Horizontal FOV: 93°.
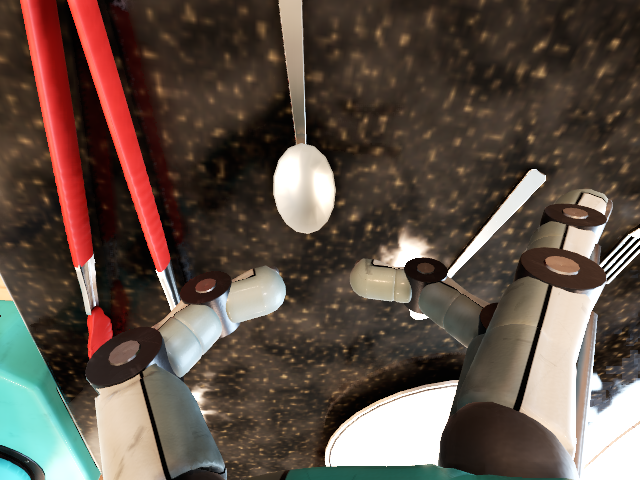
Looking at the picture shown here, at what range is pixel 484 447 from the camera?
37 mm

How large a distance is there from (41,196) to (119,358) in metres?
0.17

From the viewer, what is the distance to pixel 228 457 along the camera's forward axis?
1.215 feet

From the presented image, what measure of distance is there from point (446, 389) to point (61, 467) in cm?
46.7

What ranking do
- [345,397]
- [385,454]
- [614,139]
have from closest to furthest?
[614,139], [345,397], [385,454]

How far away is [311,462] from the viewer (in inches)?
15.42

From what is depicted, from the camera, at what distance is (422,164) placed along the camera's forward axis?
194mm

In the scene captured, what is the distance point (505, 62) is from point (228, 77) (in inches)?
5.91

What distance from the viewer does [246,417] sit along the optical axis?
328 mm

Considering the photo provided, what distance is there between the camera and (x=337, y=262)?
0.23 m

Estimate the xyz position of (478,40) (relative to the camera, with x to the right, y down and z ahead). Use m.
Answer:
(0.083, -0.105, 0.161)

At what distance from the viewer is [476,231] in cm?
22.4

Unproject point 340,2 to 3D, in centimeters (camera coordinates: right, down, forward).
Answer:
(1.0, -11.5, 14.8)

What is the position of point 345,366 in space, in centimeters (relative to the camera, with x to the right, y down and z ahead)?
(2.5, 12.2, 29.5)

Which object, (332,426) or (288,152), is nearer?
(288,152)

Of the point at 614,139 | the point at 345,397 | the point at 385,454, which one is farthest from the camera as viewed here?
the point at 385,454

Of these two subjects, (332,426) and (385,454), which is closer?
(332,426)

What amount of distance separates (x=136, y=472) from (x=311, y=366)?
0.25 meters

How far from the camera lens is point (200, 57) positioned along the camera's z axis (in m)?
0.16

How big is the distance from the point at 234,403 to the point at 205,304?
0.27 meters

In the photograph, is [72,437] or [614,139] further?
[72,437]

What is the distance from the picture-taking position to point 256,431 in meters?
0.34

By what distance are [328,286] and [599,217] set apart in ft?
0.59
